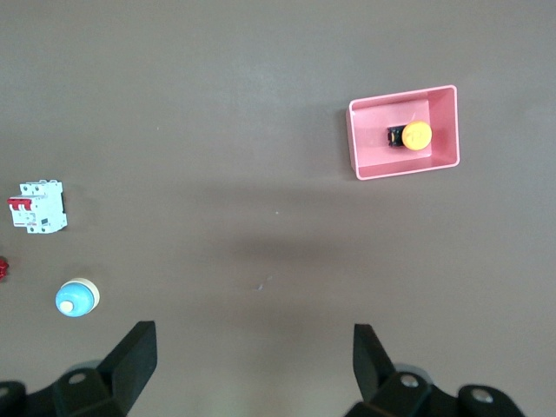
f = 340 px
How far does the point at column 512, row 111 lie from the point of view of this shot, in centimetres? Around 51.8 cm.
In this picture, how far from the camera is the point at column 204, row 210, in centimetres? Around 54.9 cm.
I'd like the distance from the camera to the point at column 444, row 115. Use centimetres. Around 48.7 cm.
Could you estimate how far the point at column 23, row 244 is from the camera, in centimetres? Around 56.2 cm.
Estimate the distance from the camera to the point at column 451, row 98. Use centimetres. Around 46.4 cm.
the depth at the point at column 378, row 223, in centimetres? Around 55.4 cm.
